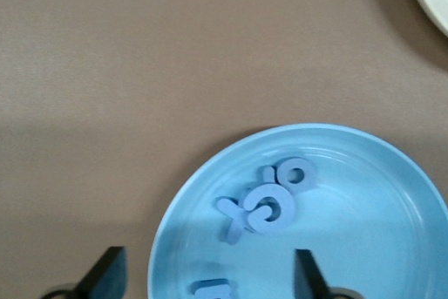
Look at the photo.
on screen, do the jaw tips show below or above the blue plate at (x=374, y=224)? below
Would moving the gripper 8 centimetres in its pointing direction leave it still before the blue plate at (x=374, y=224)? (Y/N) N
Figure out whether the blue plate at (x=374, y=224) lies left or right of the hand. right
